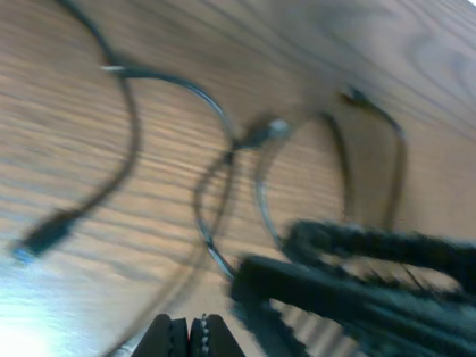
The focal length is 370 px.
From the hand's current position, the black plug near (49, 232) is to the left.
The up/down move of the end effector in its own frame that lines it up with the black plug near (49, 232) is 2.0 inches down.
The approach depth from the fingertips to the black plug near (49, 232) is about 5.5 inches.
